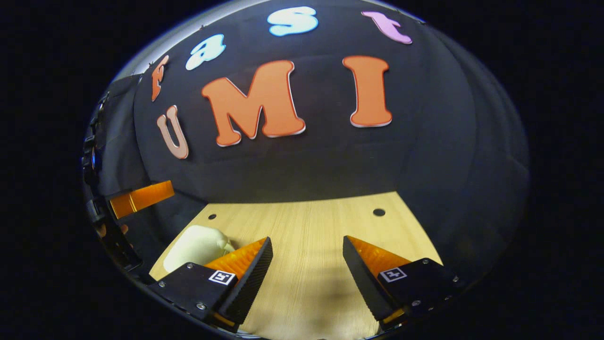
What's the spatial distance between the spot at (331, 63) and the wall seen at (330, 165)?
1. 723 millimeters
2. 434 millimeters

2. 434 millimeters

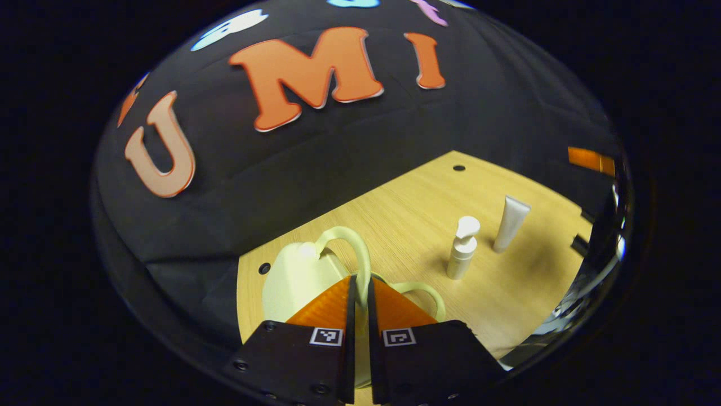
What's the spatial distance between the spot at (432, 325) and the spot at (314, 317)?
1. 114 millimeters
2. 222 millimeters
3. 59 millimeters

3. 59 millimeters

